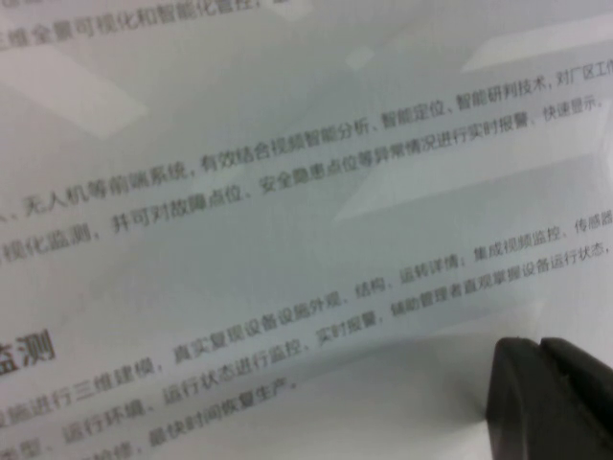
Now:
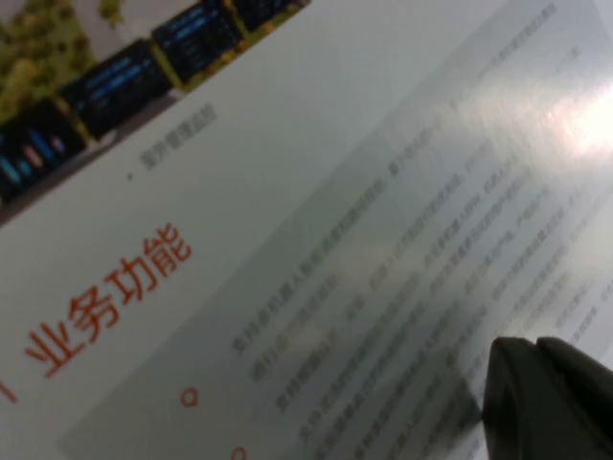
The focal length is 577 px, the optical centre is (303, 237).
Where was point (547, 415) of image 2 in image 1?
on the gripper
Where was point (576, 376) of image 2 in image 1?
on the gripper
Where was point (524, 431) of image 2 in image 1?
on the gripper
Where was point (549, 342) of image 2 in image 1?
on the gripper
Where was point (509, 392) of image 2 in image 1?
on the gripper
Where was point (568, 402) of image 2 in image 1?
on the gripper
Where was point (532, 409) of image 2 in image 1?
on the gripper
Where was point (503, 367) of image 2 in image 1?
on the gripper
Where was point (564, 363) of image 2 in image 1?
on the gripper
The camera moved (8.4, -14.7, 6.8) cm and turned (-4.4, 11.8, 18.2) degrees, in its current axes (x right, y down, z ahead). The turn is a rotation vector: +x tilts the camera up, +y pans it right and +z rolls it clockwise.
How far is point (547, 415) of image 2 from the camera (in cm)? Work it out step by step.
In image 1: it moves with the camera, so can't triangulate
Estimated depth ≈ 8.2 cm
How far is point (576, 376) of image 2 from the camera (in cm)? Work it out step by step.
In image 1: it moves with the camera, so can't triangulate
Estimated depth ≈ 9.4 cm
